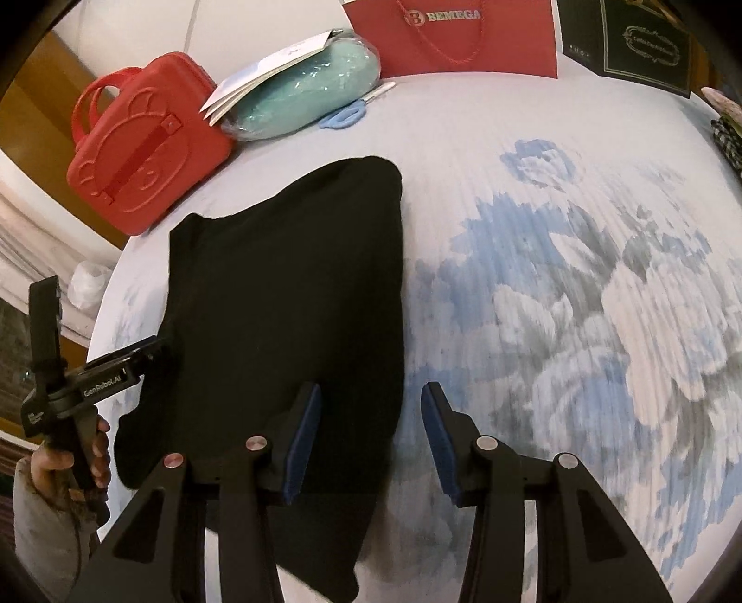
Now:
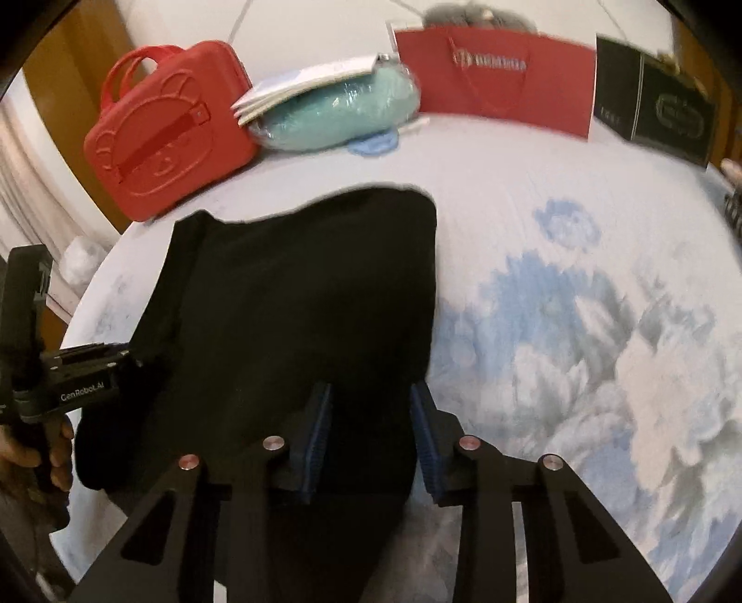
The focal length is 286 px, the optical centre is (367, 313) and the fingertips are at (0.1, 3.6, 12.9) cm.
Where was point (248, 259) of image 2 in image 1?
[237, 248]
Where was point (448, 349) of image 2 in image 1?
[427, 302]
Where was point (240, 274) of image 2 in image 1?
[232, 263]
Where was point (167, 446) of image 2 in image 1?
[185, 434]
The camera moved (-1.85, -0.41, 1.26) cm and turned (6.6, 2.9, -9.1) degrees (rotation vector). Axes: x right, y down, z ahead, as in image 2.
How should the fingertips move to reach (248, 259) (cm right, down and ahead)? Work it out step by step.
In image 1: (237, 248)
Lens distortion: too large to triangulate
Depth by eye ≈ 19.5 cm
Right of the camera ≈ -8.8 cm
Down from the camera ≈ -4.0 cm
From the fingertips = (right, down, depth) - fingertips = (-8.8, -4.0, 19.5) - (0.1, 3.6, 12.9) = (-8.9, -7.6, 6.6) cm
Between the fingers? no
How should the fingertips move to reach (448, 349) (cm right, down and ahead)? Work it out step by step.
In image 1: (427, 302)
Lens distortion: small
Without the rotation = (427, 302) rotated by (-6.6, -2.9, 9.1) degrees = (411, 343)
Parallax in x = 411 - 448 = -37 px
Pixels from centre = 411 - 367 = 44 px
Depth = (focal length × move right - pixels from centre × move ahead) / parallax = (286 × (-1.85) - 44 × 1.26) / (-37) = (-529.1 - 55.44) / (-37) = -584.54 / (-37) = 15.8 cm
Right of the camera ≈ 4.6 cm
Down from the camera ≈ 2.1 cm
From the fingertips = (right, down, depth) - fingertips = (4.6, 2.1, 15.8) - (0.1, 3.6, 12.9) = (4.5, -1.5, 2.9) cm
Between the fingers? no
